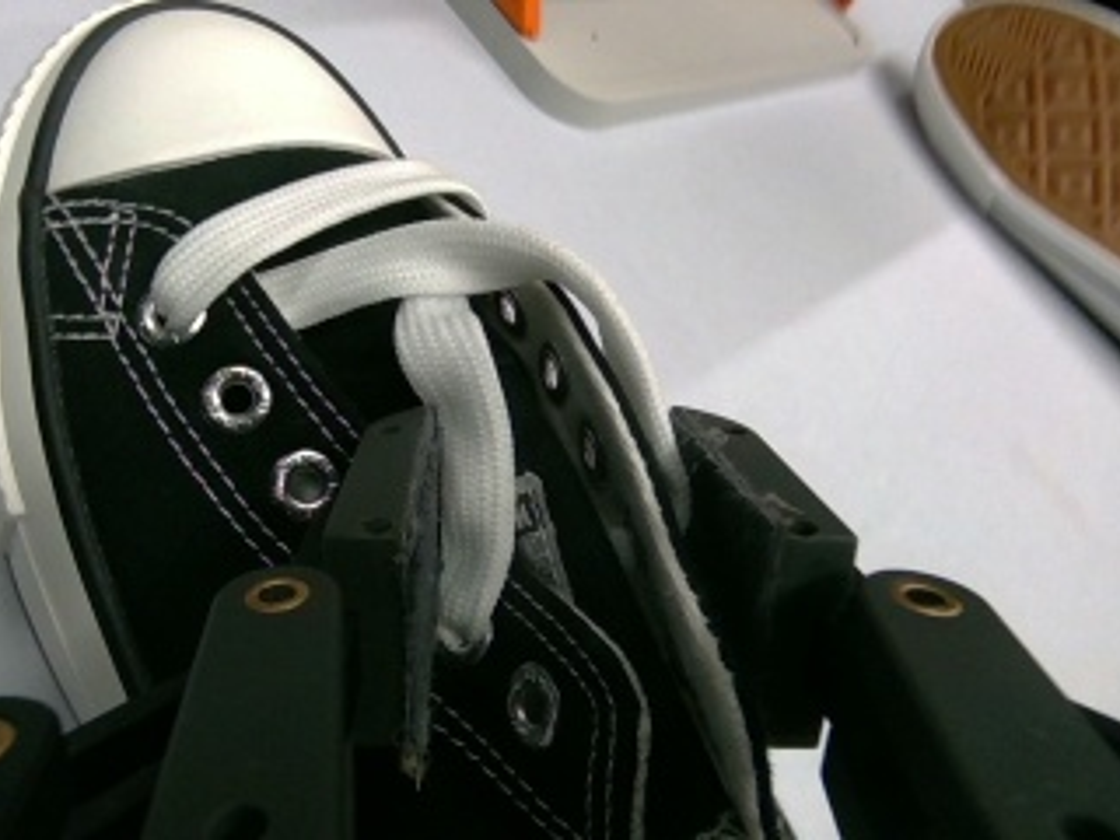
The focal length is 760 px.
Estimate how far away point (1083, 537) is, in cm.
25.3
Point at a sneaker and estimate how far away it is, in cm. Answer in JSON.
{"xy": [257, 288], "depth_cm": 10.8}
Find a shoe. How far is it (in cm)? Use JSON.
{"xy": [1072, 124], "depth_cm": 33.4}
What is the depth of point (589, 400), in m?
0.09
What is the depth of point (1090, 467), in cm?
27.8
